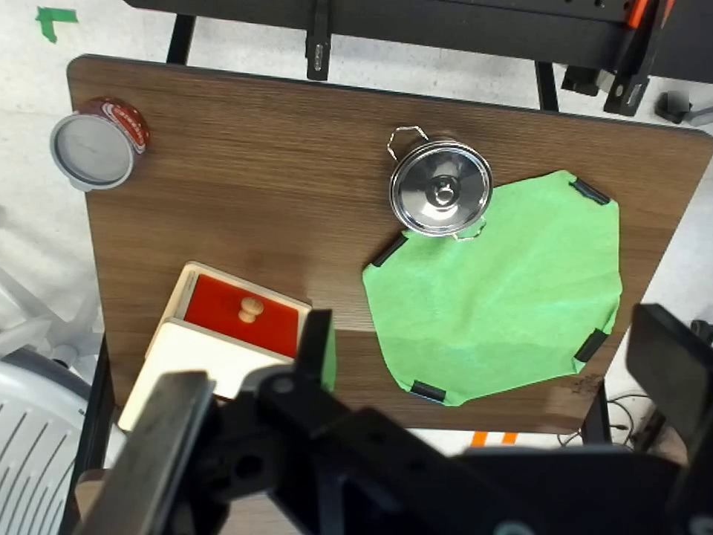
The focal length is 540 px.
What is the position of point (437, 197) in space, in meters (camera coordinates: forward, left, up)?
(0.495, -0.074, 0.064)

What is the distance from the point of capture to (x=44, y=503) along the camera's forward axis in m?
0.944

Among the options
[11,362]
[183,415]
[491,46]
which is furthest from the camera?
[11,362]

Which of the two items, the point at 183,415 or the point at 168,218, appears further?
the point at 168,218

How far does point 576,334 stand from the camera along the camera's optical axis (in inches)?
24.94

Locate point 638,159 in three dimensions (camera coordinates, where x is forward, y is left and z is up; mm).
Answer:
(512, -274, 105)

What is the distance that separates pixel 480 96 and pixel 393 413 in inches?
29.41

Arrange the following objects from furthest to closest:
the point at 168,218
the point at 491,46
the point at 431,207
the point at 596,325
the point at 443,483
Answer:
1. the point at 596,325
2. the point at 168,218
3. the point at 431,207
4. the point at 491,46
5. the point at 443,483

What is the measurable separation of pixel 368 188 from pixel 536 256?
0.193 metres

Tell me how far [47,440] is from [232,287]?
565mm

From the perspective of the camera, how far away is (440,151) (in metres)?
0.475

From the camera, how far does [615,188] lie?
52.9cm

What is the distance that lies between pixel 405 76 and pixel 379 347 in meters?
0.695

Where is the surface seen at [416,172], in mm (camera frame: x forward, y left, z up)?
(487, -54, 85)

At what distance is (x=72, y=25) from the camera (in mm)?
1104

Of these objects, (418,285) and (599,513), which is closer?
(599,513)

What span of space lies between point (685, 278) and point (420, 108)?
1294mm

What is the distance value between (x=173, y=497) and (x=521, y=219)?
1.655ft

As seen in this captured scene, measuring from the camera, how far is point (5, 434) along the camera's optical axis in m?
0.905

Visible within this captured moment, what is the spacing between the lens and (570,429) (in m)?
0.738

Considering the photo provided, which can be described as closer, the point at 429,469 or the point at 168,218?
the point at 429,469

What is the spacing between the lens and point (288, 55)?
43.78 inches

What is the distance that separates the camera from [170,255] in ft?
1.908
